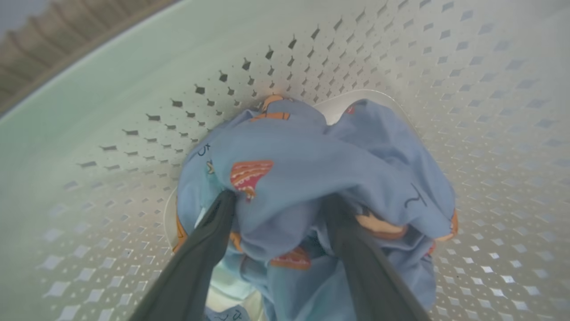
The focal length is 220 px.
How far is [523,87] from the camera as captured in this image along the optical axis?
0.590 feet

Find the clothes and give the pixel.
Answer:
[311,152]

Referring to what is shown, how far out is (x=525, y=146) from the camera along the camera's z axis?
7.19 inches

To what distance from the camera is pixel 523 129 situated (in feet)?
0.595

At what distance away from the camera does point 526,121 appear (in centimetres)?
18.2

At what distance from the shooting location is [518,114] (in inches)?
7.03
